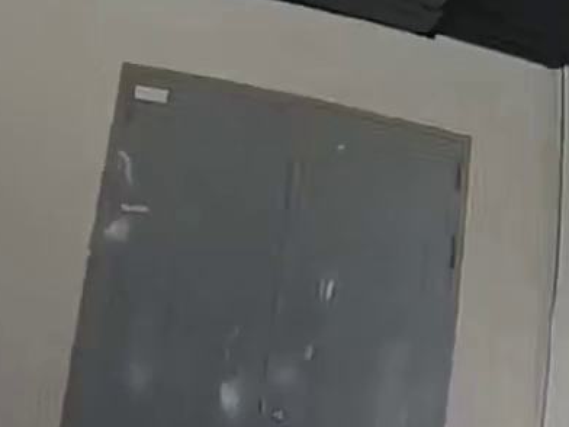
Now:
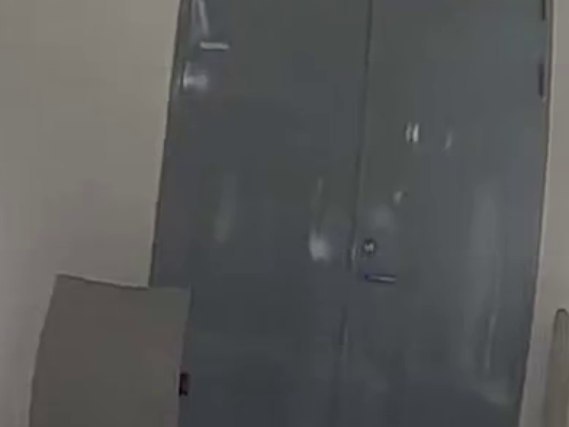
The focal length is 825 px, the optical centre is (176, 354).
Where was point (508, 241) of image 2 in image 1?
[415, 411]
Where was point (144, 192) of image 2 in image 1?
[58, 350]
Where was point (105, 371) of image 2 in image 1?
out of view
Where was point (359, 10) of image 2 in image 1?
[279, 180]
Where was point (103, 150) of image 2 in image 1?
[20, 305]
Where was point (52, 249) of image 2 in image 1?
out of view
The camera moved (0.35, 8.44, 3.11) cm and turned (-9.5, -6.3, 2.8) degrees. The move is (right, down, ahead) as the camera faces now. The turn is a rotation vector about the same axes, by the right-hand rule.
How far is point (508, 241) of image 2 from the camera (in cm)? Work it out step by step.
In image 1: (415, 411)
Lens distortion: too large to triangulate
Depth ≈ 295.2 cm
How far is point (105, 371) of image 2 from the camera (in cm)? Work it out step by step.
In image 1: out of view, so can't triangulate
Depth ≈ 208.4 cm
